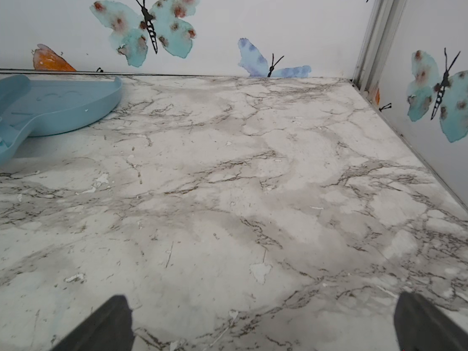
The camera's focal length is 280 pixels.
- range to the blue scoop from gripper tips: 0.370 m
